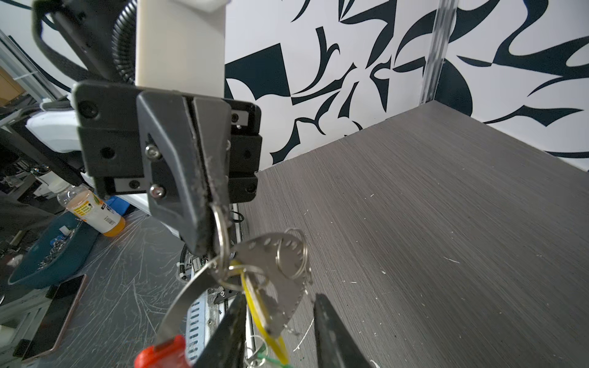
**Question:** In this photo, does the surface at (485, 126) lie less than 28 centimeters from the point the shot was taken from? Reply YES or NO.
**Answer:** NO

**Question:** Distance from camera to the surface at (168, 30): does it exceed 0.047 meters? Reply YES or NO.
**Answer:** YES

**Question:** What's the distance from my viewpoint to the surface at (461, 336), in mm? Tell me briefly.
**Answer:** Seen from the camera, the surface at (461, 336) lies at a depth of 297 millimeters.

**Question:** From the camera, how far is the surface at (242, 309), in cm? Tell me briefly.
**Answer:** From the viewpoint of this photo, the surface at (242, 309) is 8.2 centimeters away.

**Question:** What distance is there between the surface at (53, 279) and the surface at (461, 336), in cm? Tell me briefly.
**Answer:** The distance of the surface at (53, 279) from the surface at (461, 336) is about 88.5 centimeters.

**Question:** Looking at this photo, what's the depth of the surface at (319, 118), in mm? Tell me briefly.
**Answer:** The surface at (319, 118) is at a depth of 694 millimeters.

